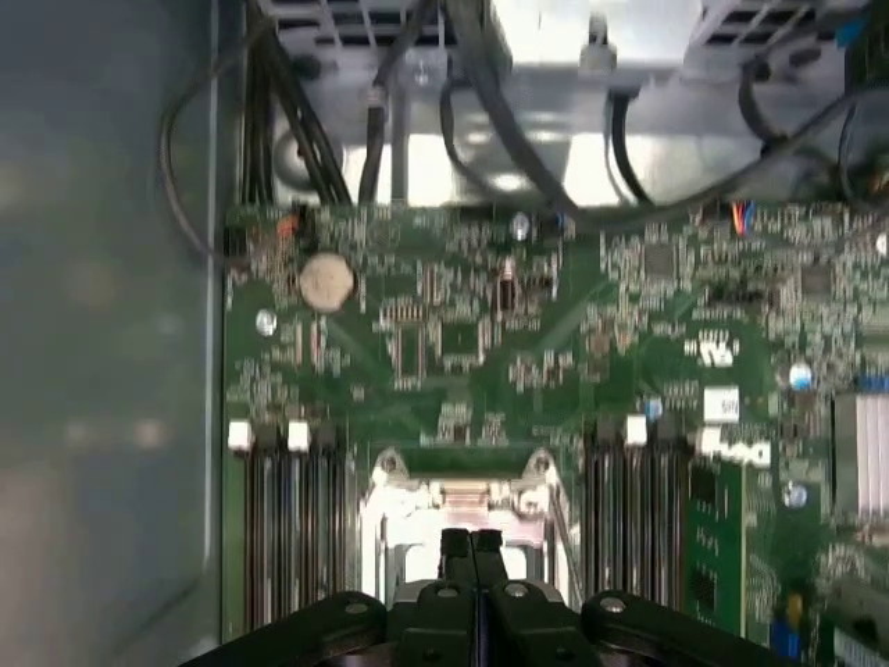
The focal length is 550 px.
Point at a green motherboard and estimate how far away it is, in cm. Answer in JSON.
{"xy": [674, 375], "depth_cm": 20.2}
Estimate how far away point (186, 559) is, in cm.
18.4
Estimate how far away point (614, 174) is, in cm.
21.7
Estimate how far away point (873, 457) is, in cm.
18.9
